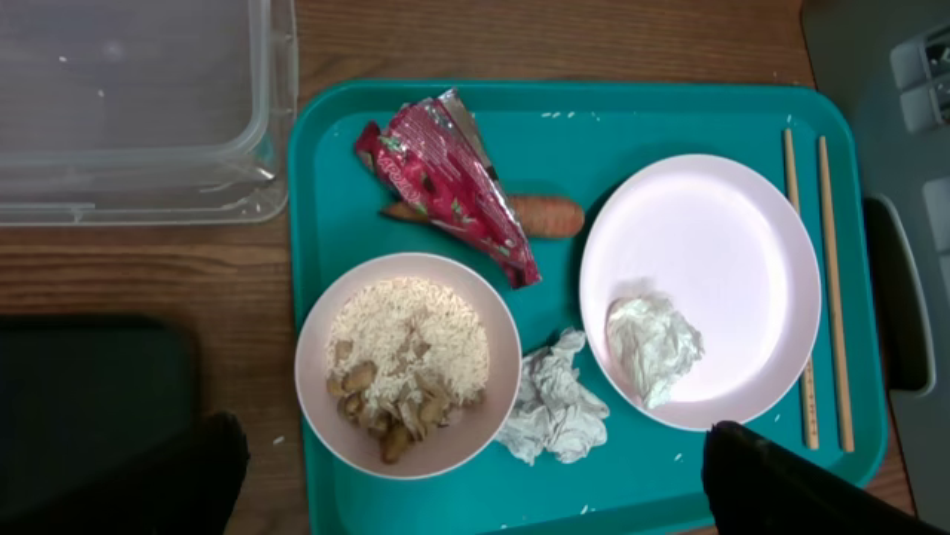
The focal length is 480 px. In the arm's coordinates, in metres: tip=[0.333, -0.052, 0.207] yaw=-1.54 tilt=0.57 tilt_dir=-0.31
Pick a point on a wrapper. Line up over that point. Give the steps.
Wrapper: pixel (423, 155)
Spot straight below the gripper: (406, 353)
Error right in the picture: about 0.008 m
Error up in the picture: about 0.115 m
Picture right, in the arm's axes = (cos(yaw), sin(yaw)) = (cos(-1.54), sin(-1.54)) = (0.031, -1.000)
Picture up, in the arm's axes = (-sin(yaw), cos(yaw)) = (1.000, 0.031)
Move = error right * picture right + error up * picture up = 0.008 * (0.031, -1.000) + 0.115 * (1.000, 0.031) = (0.115, -0.004) m
New position = tip + move = (0.333, -0.052) + (0.115, -0.004) = (0.448, -0.056) m
Length of the move = sqrt(0.115^2 + (-0.004)^2) = 0.115 m
Lined up already (within 0.02 m)? 0.115 >= 0.02, so no
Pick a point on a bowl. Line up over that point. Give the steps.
Bowl: pixel (453, 445)
Spot straight below the gripper: (406, 353)
Error right in the picture: about 0.027 m
Error up in the picture: about -0.051 m
Picture right, in the arm's axes = (cos(yaw), sin(yaw)) = (cos(-1.54), sin(-1.54)) = (0.031, -1.000)
Picture up, in the arm's axes = (-sin(yaw), cos(yaw)) = (1.000, 0.031)
Move = error right * picture right + error up * picture up = 0.027 * (0.031, -1.000) + (-0.051) * (1.000, 0.031) = (-0.050, -0.029) m
New position = tip + move = (0.333, -0.052) + (-0.050, -0.029) = (0.283, -0.081) m
Length of the move = sqrt((-0.050)^2 + (-0.029)^2) = 0.058 m
Lined up already (within 0.02 m)? 0.058 >= 0.02, so no
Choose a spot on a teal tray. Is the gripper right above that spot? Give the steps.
Teal tray: pixel (625, 125)
Spot straight below the gripper: (406, 353)
Error right in the picture: about 0.153 m
Error up in the picture: about 0.155 m
Picture right, in the arm's axes = (cos(yaw), sin(yaw)) = (cos(-1.54), sin(-1.54)) = (0.031, -1.000)
Picture up, in the arm's axes = (-sin(yaw), cos(yaw)) = (1.000, 0.031)
Move = error right * picture right + error up * picture up = 0.153 * (0.031, -1.000) + 0.155 * (1.000, 0.031) = (0.160, -0.148) m
New position = tip + move = (0.333, -0.052) + (0.160, -0.148) = (0.493, -0.200) m
Length of the move = sqrt(0.160^2 + (-0.148)^2) = 0.218 m
Lined up (within 0.02 m)? 0.218 >= 0.02, so no
